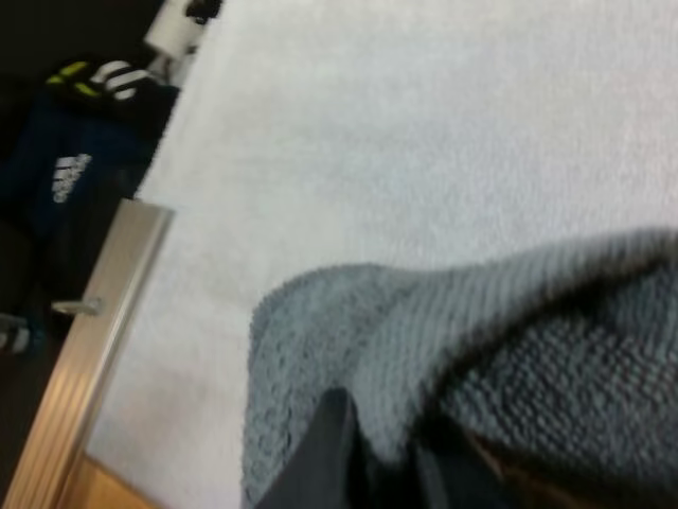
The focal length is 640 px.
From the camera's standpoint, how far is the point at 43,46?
46.64 inches

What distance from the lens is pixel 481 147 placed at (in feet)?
1.547

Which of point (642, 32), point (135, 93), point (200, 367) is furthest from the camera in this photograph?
point (135, 93)

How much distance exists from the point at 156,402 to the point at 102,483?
9.7 centimetres

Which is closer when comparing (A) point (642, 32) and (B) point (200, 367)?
(A) point (642, 32)

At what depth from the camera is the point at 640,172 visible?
395 millimetres

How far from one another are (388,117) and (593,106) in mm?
170

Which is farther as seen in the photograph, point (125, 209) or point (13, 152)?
point (13, 152)

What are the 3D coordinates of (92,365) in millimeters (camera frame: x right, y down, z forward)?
(-257, 103, 657)

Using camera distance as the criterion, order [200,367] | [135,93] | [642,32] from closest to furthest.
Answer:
[642,32]
[200,367]
[135,93]

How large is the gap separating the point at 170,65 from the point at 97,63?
13.2 centimetres

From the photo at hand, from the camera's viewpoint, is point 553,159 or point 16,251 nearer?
point 553,159

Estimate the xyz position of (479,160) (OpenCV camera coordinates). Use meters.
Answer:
(0.096, -0.075, 0.469)

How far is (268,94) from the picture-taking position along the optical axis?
2.111ft

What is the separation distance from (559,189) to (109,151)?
2.878 ft

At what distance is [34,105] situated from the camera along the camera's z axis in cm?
114.9

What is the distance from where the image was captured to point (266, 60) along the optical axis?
0.662m

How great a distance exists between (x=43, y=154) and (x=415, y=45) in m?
0.853

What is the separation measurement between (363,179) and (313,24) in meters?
0.196

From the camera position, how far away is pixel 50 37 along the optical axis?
1.183 meters

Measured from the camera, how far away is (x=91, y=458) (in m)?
0.639

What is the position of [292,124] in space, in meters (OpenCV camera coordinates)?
(-0.051, -0.131, 0.609)

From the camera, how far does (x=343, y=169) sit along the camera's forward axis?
21.68 inches
